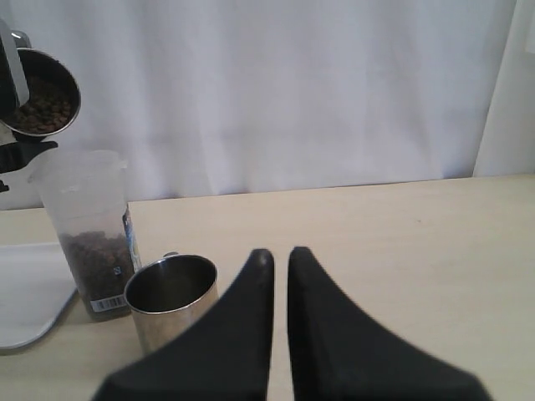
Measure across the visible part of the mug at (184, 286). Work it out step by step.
True size ≈ 8.4 cm
Opposite edges: (133, 319), (215, 266)
Apparent size = sqrt((215 - 133)^2 + (319 - 266)^2) = 98 px
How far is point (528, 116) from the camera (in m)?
0.662
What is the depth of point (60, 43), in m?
0.617
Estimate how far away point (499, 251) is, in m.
0.513
